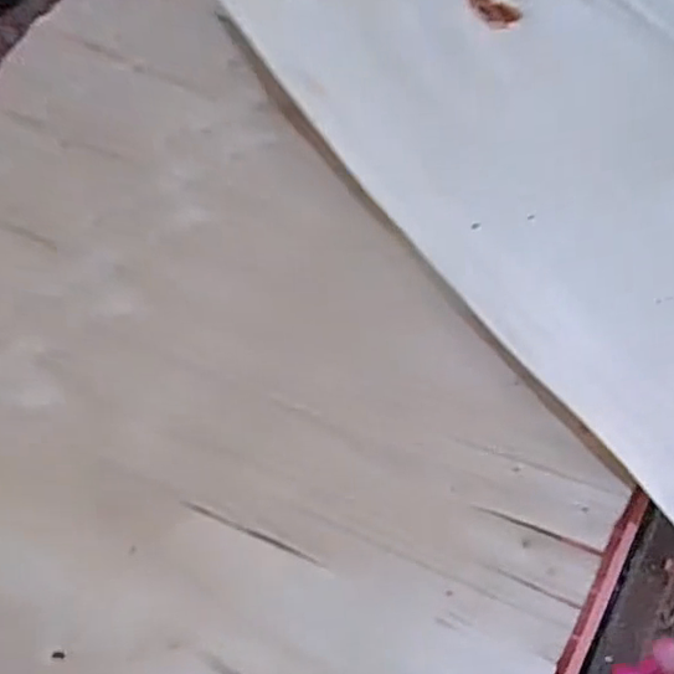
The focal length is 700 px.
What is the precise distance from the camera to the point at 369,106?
4.027 ft

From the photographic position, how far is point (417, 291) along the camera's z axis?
96.1 centimetres

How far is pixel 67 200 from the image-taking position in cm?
125.0

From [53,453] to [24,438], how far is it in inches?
2.13

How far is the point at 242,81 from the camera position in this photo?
133.7cm

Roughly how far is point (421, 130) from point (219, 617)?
802 mm

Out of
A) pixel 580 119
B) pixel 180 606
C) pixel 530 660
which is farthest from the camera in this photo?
pixel 580 119

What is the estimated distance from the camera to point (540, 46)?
49.20 inches

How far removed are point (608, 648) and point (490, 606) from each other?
0.473ft

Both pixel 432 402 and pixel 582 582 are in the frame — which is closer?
pixel 582 582

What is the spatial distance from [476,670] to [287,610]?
0.216 meters

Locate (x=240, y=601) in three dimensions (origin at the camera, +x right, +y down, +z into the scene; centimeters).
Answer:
(-10.5, 29.0, 76.2)

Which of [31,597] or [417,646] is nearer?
[417,646]

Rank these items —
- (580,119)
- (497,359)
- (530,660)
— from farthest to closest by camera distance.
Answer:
(580,119), (497,359), (530,660)

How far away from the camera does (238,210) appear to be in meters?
1.162

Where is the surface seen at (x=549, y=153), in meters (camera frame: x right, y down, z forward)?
(0.339, -0.282, 1.138)

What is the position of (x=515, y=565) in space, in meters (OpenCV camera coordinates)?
(0.185, 0.238, 0.688)

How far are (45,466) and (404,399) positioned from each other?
1.462 feet

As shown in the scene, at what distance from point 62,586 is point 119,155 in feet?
2.341

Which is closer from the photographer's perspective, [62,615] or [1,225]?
[62,615]

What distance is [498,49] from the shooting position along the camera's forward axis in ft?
4.104

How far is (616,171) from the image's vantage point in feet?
3.589

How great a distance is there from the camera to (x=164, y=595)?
31.28 inches
